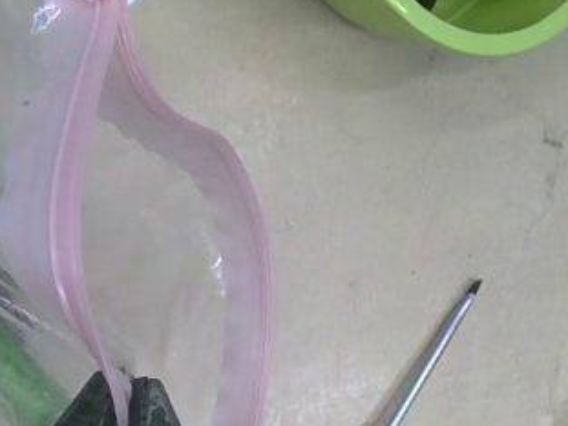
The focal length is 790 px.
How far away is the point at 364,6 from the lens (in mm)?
336

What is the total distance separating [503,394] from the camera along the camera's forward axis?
1.407 ft

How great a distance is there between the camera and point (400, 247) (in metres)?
0.404

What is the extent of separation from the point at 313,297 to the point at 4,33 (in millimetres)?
185

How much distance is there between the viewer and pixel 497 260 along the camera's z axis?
427 mm

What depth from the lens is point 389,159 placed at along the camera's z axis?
1.317 feet

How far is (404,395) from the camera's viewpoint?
15.94 inches

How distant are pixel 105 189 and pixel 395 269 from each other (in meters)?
0.152

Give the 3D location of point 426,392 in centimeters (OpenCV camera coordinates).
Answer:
(7.1, 9.1, 41.0)

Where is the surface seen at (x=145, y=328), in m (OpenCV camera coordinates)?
(-0.063, 0.052, 0.349)

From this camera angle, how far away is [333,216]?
0.389 meters

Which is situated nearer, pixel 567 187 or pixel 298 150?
pixel 298 150

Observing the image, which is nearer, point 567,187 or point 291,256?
point 291,256

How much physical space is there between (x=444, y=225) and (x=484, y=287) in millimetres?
41

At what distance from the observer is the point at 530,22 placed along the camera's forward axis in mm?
351

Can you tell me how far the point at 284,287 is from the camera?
37.9cm

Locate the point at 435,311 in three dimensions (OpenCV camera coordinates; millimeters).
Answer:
(75, 51, 412)

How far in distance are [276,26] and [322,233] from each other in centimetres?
10.0

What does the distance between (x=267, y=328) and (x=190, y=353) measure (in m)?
0.038
